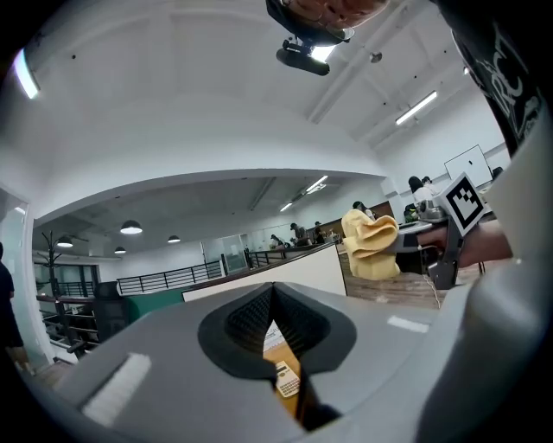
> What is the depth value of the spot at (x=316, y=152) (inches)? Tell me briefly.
The range from the camera to the spot at (x=316, y=152) is 86.0 in.
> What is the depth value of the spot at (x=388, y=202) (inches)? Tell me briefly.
The range from the camera to the spot at (x=388, y=202) is 152.5 in.
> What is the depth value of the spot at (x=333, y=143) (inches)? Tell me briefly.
The range from the camera to the spot at (x=333, y=143) is 100.4 in.
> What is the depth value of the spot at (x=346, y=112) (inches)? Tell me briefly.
The range from the camera to the spot at (x=346, y=112) is 99.4 in.
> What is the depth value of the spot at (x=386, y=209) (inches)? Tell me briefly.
The range from the camera to the spot at (x=386, y=209) is 156.0 in.
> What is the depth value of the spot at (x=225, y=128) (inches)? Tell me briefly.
The range from the camera to the spot at (x=225, y=128) is 61.4 in.
